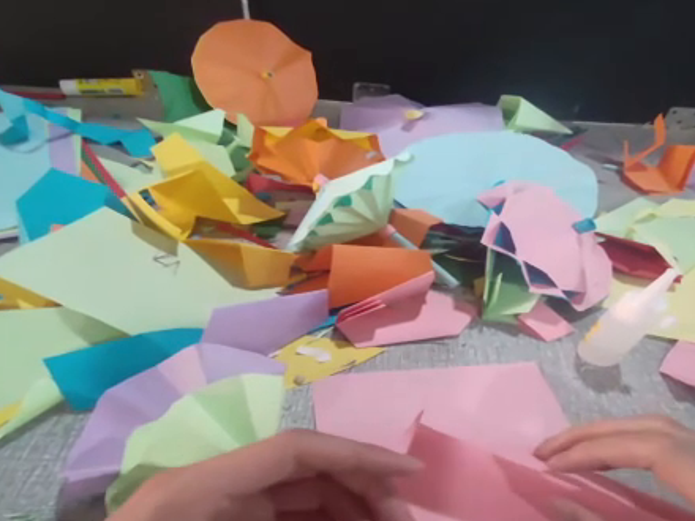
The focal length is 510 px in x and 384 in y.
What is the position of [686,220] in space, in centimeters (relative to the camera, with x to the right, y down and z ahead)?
(34.1, -5.2, 50.8)

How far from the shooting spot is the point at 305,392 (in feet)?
0.983

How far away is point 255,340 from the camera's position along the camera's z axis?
1.032ft

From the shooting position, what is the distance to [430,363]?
1.055 feet

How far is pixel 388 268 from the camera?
353mm

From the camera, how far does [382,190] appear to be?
0.364m

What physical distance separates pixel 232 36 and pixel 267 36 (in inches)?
1.63

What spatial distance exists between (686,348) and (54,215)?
466mm

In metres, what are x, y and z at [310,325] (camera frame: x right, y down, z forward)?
(-0.025, 0.061, 0.345)

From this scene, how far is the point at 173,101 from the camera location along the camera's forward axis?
23.36 inches

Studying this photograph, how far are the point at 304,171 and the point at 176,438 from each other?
1.025 ft

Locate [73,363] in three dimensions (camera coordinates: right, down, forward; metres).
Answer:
(-0.152, 0.078, 0.287)

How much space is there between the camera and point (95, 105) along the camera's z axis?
2.375 ft

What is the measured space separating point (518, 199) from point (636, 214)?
198mm

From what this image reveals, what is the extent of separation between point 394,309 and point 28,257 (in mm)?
244

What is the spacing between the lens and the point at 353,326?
346 millimetres

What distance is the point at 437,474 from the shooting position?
24.7cm

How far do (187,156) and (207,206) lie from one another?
7.8 cm
